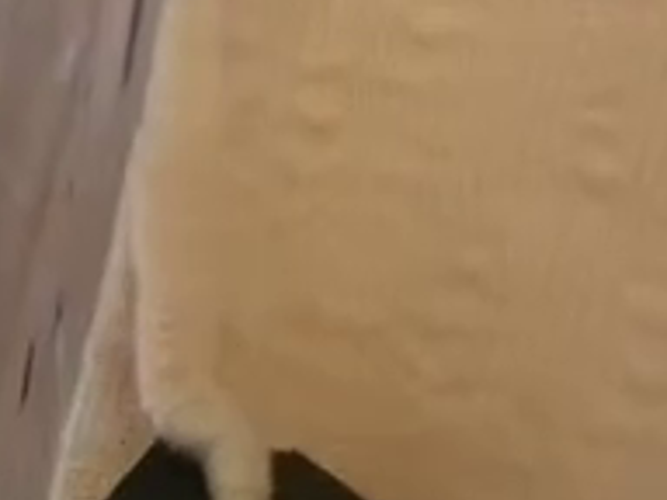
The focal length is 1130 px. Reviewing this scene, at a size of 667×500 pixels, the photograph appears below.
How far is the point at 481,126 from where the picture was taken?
0.121 m

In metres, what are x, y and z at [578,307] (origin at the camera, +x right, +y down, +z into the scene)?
(0.024, 0.006, 0.120)

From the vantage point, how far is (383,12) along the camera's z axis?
0.122m

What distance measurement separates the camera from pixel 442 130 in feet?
0.396

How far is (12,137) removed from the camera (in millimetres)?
125

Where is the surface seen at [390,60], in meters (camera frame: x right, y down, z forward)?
(0.005, -0.020, 0.121)

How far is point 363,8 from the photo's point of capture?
121 mm

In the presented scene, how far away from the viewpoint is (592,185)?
0.399ft

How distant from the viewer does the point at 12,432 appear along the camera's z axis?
0.125 meters

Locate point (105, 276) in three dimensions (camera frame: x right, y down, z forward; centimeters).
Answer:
(-2.6, 0.3, 12.7)

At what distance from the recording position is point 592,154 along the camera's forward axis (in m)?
0.122

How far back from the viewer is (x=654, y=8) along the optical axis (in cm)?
12.3
